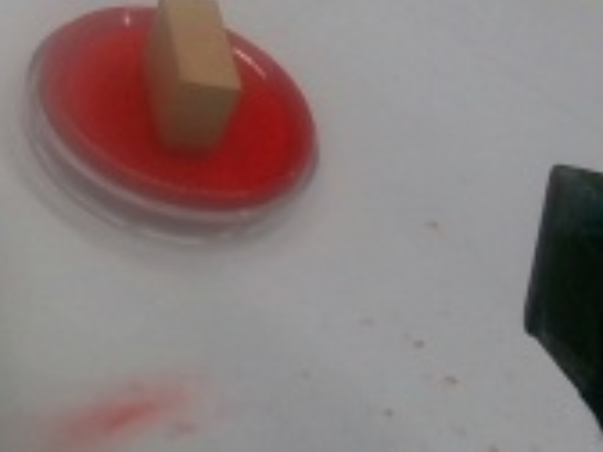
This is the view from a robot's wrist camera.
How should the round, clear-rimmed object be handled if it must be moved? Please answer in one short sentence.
Keep it level and move it slowly so that its contents do not spill.
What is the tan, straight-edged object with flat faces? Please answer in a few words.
A rectangular wooden block.
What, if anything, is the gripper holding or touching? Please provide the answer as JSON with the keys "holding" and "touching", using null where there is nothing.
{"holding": null, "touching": null}
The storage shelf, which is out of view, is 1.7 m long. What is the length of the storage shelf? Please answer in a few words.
1.7 m
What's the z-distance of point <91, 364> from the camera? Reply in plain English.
Somewhere near 15.9 cm.
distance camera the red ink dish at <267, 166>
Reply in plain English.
I'd estimate 20.1 cm.
